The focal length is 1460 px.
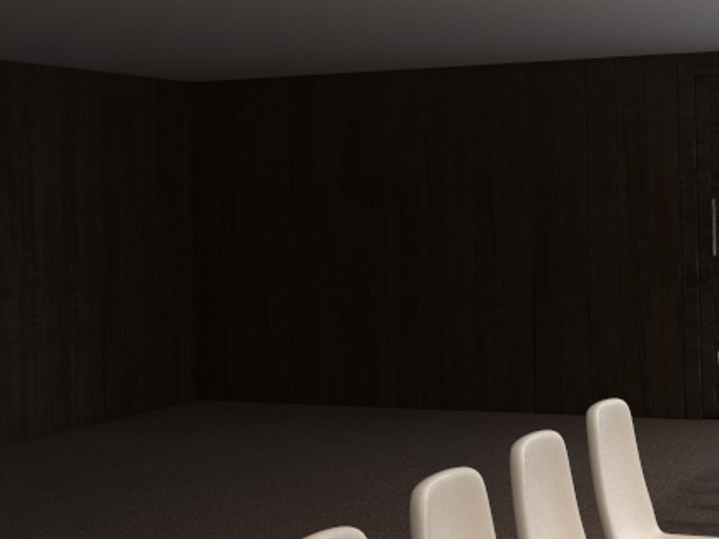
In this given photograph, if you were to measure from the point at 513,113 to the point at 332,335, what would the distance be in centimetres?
217

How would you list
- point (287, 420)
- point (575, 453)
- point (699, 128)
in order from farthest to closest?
1. point (287, 420)
2. point (699, 128)
3. point (575, 453)

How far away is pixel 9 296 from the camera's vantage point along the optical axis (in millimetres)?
9610

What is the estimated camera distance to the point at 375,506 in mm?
7314

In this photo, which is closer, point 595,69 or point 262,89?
point 595,69

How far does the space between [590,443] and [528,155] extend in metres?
6.16

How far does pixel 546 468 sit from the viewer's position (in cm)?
383

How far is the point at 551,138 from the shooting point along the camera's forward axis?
1004 centimetres

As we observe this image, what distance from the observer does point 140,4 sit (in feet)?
22.8

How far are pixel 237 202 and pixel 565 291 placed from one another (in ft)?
8.93

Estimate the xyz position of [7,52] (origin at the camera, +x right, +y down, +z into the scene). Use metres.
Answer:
(-2.14, -1.33, 9.05)

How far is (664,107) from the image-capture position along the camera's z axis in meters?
9.66

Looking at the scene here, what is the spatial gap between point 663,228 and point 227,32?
337 cm

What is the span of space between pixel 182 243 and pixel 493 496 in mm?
4561

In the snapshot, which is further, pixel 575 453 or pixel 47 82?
pixel 47 82

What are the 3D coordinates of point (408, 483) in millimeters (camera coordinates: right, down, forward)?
(268, 1132, 7876)

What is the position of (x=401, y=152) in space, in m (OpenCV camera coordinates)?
(0.31, -0.86, 10.59)

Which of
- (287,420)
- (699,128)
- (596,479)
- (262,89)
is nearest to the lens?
(596,479)

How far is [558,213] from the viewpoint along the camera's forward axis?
10.1 meters

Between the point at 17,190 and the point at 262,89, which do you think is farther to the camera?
the point at 262,89

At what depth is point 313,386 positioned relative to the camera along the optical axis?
1102cm

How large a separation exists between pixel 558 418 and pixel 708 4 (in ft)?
12.1

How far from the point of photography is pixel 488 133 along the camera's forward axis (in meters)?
10.3
